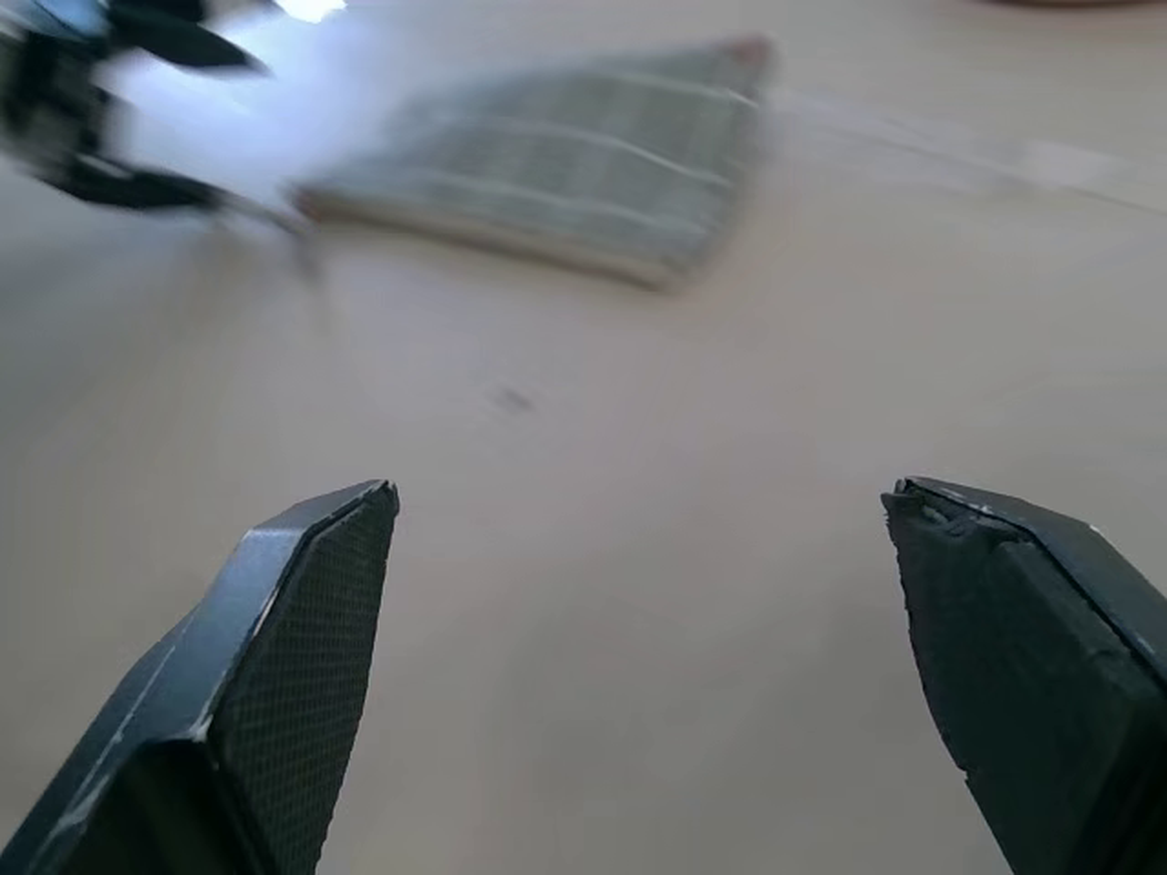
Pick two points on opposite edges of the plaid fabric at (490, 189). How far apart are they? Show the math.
True span ≈ 21.3 cm
Edges: (314, 214), (746, 155)
Span in pixels = √((746 - 314)² + (214 - 155)²) = 436 px
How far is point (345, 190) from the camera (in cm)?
35.7
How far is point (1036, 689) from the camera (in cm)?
6.6
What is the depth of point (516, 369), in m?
0.255
